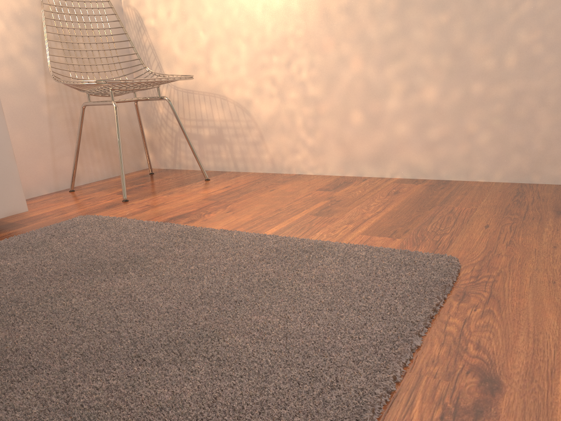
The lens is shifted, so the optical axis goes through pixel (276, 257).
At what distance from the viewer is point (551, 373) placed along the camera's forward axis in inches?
27.6

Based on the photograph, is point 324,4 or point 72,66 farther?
point 72,66

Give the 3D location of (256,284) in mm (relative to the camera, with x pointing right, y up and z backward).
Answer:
(-44, -58, -1020)

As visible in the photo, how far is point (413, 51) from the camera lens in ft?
6.08

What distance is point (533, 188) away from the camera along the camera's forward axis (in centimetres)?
172

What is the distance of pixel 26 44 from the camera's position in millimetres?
2073

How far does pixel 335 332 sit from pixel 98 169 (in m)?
2.02

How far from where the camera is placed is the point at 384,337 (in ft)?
2.57

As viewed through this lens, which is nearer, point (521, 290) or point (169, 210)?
point (521, 290)

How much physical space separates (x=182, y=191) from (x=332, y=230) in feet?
3.00

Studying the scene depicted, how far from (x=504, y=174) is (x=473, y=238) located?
71cm

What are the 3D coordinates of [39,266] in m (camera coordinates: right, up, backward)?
(-0.60, -0.02, -1.23)

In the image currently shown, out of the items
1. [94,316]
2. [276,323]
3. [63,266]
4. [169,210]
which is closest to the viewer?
[276,323]

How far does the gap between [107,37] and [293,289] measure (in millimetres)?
2045

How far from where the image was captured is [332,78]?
2046mm

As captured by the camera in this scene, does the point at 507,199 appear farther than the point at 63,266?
Yes

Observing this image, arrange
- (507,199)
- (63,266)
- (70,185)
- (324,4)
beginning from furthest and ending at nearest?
(70,185)
(324,4)
(507,199)
(63,266)

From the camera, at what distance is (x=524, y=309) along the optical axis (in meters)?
0.89

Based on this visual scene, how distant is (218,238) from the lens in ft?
4.41

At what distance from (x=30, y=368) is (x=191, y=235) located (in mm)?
678

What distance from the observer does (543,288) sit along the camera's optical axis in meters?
0.96

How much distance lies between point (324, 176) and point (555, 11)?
3.36 ft

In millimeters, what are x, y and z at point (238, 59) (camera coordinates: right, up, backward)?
(-177, 917, -2241)
